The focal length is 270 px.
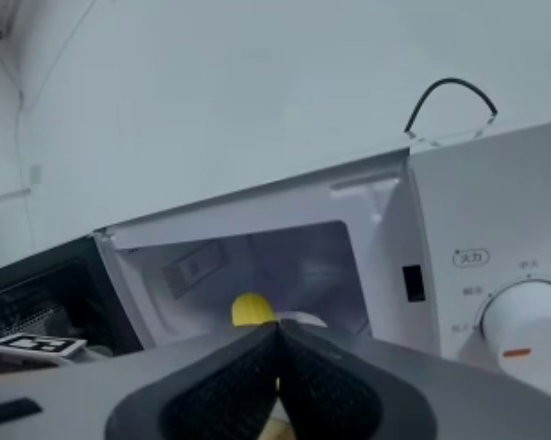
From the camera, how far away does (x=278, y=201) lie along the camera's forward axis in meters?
0.159

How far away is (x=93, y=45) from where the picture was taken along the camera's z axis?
1.001m

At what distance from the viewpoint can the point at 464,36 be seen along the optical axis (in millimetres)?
435

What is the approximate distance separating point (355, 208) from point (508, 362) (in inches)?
3.83

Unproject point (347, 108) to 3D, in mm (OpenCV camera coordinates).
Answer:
(180, -275, 615)

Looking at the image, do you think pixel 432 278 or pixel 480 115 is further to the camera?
pixel 480 115

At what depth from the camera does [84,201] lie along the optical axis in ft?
4.645

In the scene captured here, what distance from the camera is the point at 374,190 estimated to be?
0.128 meters

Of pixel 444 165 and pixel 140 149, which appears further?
pixel 140 149

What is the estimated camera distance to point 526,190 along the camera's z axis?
7.1 centimetres

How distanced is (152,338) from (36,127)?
87.93 inches

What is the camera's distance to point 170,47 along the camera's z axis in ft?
2.619

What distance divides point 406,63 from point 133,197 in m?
1.172

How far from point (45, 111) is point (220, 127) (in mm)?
1595

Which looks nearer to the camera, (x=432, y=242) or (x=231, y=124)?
(x=432, y=242)

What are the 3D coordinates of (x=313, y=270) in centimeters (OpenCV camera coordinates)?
(6.6, 9.0, 46.8)

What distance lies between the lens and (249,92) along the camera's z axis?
2.367ft
